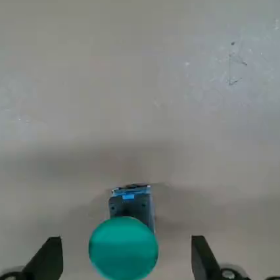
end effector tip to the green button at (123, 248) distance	2 centimetres
